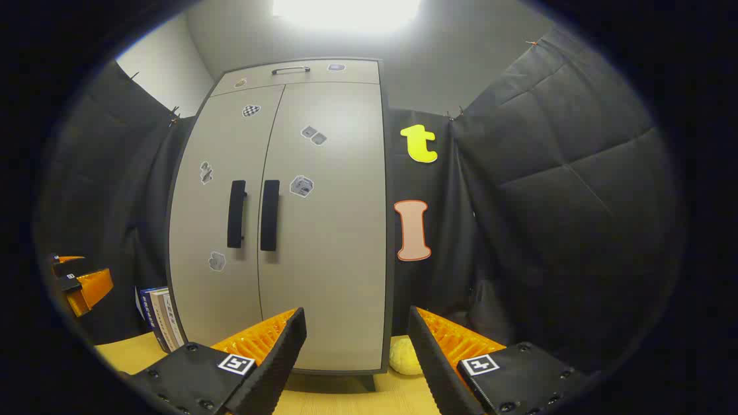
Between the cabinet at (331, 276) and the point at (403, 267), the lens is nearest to the cabinet at (331, 276).
